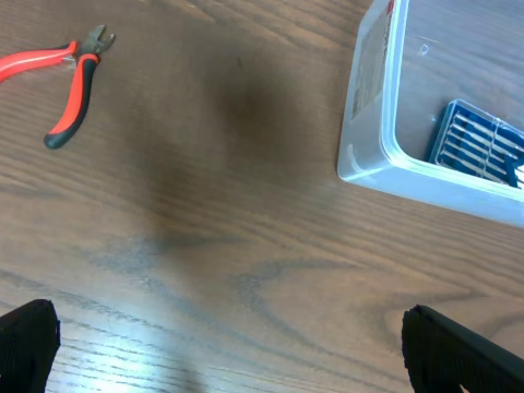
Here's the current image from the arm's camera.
A puck slides from the container at (480, 52) horizontally toward the right border of the image. Will it go over the image's central vertical line?
A) no B) yes
A
In the camera's view, shifting the gripper which way, left or right, would widen the sideways gap to the red pliers at (22, 61)?
A) left B) right
B
